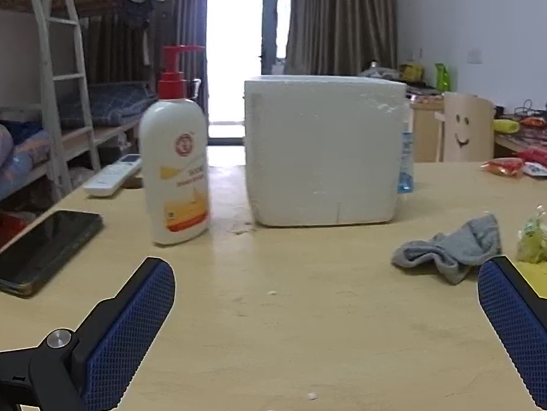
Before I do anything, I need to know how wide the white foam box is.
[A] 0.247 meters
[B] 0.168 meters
[B]
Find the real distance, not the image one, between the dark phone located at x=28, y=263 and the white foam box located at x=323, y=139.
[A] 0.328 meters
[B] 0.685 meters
[A]
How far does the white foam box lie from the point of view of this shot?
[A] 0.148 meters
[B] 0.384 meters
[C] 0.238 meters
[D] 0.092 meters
[B]
